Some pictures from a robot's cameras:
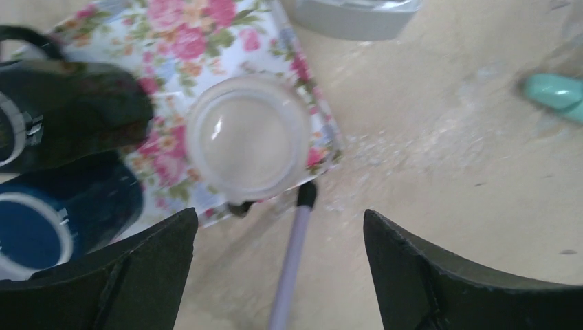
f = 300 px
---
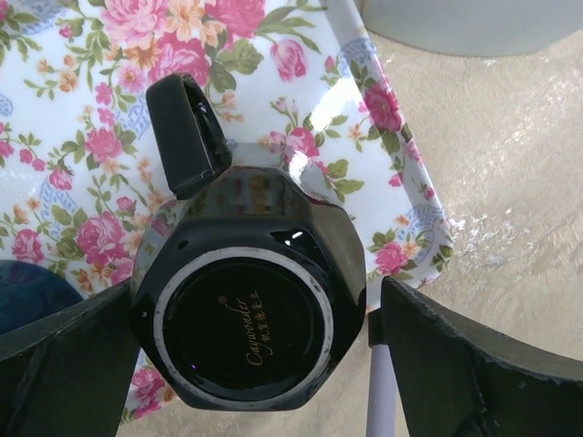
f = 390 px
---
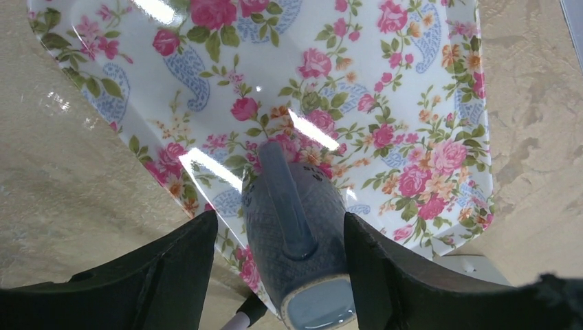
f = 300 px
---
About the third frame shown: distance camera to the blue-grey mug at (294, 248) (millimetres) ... 138
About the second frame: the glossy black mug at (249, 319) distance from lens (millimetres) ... 103
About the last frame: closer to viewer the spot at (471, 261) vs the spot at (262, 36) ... spot at (262, 36)
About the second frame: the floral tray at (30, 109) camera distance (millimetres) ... 192
